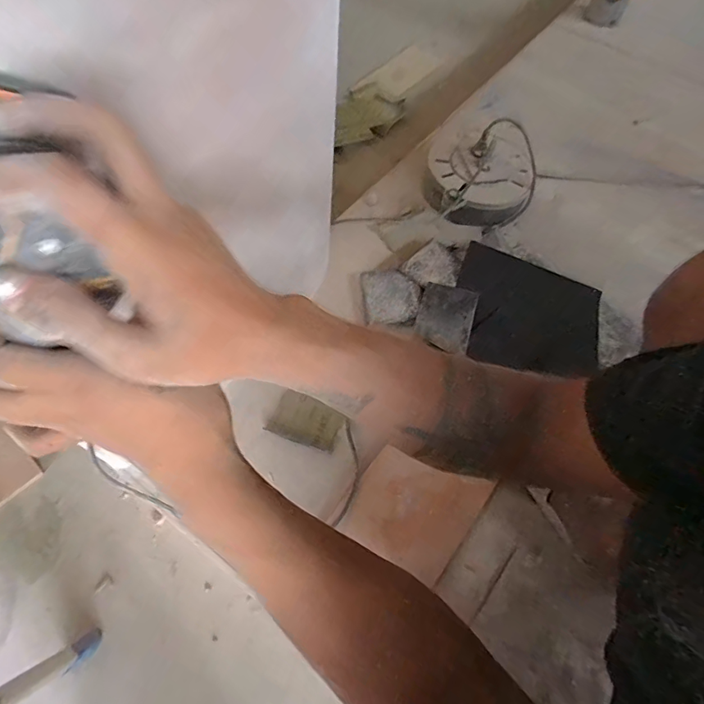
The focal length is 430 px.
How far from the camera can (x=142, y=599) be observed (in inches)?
26.18

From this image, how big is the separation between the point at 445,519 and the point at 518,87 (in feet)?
3.560

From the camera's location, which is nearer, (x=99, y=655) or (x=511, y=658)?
(x=511, y=658)

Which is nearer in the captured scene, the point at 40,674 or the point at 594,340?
the point at 40,674

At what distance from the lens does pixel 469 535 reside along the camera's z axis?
626 millimetres

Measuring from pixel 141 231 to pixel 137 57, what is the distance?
0.186m

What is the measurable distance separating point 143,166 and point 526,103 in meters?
1.180

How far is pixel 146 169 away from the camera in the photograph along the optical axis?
21.3cm

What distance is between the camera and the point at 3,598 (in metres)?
0.654

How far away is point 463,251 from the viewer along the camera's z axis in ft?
2.779

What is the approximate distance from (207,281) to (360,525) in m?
0.485

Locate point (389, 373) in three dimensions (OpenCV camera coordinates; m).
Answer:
(0.025, 0.014, 0.291)

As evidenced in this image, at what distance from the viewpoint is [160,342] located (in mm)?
209

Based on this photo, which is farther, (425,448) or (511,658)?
(511,658)

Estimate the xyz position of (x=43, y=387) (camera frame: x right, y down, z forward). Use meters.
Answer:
(-0.159, 0.018, 0.224)

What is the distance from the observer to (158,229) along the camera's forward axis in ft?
0.689

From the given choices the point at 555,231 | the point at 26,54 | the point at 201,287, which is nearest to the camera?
the point at 201,287

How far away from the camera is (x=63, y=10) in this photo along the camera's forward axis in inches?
9.95

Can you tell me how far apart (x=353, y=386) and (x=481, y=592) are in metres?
0.469

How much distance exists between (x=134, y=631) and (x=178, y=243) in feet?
2.230

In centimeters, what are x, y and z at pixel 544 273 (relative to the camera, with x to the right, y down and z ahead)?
(36.3, -14.8, 81.9)

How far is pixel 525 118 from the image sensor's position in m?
1.098

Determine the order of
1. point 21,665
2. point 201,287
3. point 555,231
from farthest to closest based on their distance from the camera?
point 555,231 > point 21,665 > point 201,287
